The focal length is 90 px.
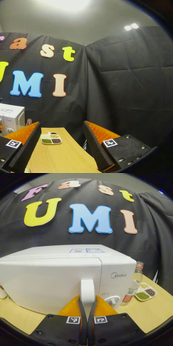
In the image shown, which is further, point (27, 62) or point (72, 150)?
point (27, 62)

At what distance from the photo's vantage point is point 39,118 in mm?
724

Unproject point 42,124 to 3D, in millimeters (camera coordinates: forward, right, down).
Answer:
(729, -453, 478)

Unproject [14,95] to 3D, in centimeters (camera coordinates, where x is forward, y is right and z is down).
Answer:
(60.2, -71.8, 10.2)

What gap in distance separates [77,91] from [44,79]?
40.4cm

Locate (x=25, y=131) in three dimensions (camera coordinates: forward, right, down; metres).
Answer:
(0.081, -0.085, 0.079)

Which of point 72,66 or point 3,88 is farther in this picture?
point 72,66

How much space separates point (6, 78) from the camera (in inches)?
22.06

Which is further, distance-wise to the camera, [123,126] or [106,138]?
[123,126]

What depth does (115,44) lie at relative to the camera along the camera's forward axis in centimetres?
75.2

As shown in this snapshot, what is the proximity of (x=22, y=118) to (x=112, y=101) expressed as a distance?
0.769 meters

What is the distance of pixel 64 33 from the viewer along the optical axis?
3.675 ft

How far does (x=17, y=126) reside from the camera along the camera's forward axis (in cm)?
28.9

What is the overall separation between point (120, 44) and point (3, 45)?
1.354m

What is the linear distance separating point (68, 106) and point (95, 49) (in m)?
0.855

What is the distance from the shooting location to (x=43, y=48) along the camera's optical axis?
84.7 cm

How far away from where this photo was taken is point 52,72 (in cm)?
87.6

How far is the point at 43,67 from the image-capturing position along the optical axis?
32.50 inches

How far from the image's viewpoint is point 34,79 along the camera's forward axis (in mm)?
749

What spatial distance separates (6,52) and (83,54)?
39.90 inches

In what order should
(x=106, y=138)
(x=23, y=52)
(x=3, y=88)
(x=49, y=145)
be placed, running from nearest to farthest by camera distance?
1. (x=106, y=138)
2. (x=49, y=145)
3. (x=3, y=88)
4. (x=23, y=52)

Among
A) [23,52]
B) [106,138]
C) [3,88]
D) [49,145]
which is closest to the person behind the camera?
[106,138]

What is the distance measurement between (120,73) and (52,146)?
2.769 feet
